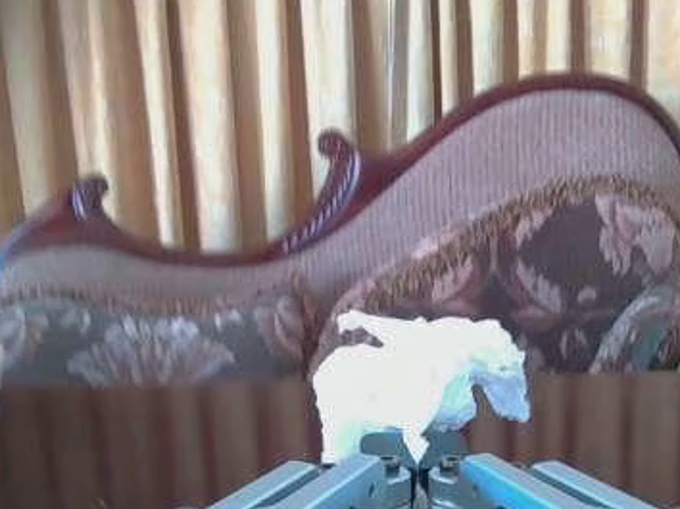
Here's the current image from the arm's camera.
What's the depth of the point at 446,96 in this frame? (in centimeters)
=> 218 cm
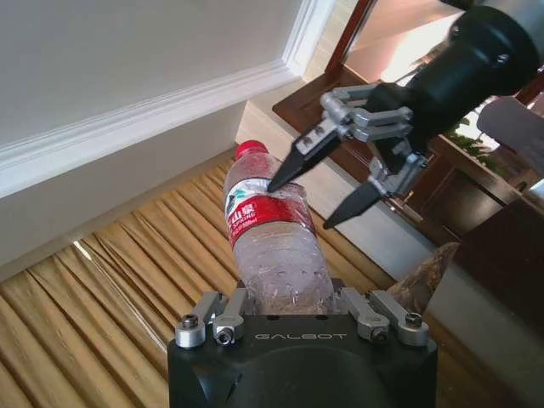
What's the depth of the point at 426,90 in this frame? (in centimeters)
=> 23 cm
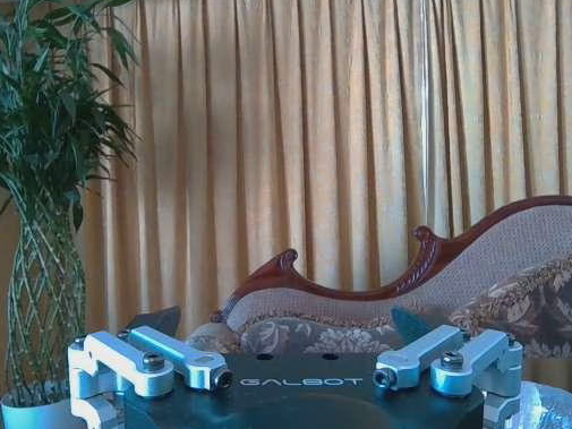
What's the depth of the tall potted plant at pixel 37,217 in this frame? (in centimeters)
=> 177 cm
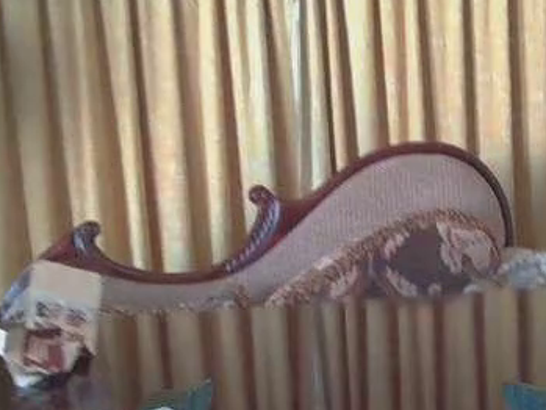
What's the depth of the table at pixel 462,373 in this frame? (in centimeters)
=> 49 cm
